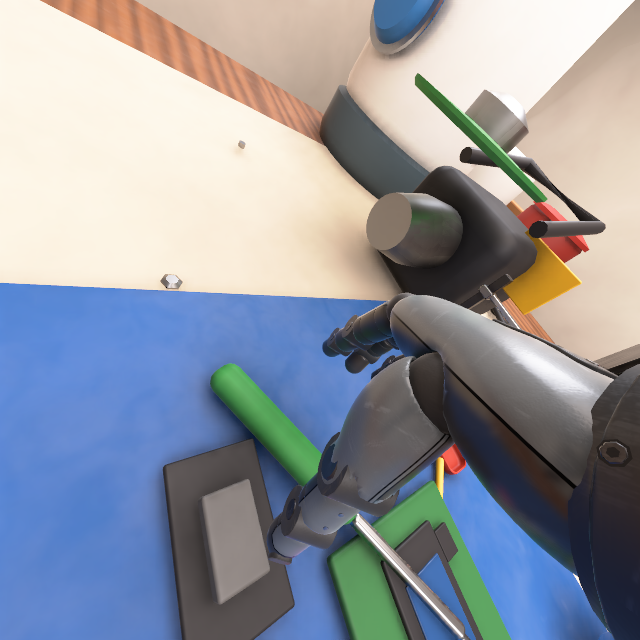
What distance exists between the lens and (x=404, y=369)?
8.6 cm

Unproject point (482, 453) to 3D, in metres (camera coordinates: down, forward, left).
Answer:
(0.029, 0.059, -0.035)

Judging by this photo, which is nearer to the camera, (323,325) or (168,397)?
(168,397)

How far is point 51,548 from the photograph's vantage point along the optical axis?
134mm

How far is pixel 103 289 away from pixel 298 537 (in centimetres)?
22.3

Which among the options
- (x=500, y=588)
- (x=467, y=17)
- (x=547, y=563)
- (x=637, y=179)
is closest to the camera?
(x=500, y=588)

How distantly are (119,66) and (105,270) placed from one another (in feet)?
1.433

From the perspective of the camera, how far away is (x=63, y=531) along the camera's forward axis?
0.139 meters

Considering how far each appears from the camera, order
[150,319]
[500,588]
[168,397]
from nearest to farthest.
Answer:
[168,397]
[150,319]
[500,588]

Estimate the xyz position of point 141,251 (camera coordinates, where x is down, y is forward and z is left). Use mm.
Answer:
(-69, 278, 180)

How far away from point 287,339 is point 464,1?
752 mm

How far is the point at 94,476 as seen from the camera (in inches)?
6.13

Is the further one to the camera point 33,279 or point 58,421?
point 33,279

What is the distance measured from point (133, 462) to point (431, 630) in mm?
229

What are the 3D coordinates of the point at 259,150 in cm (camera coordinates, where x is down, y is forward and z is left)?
(-33.9, 55.1, 12.1)

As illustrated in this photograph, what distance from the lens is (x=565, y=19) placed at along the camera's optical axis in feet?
1.727

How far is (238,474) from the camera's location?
0.187m

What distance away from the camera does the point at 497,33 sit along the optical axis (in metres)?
0.541

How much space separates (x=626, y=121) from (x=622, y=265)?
2.282 feet

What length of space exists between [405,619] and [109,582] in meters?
0.185

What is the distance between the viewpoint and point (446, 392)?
2.88 inches

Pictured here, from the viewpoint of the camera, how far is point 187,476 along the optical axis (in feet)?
0.561
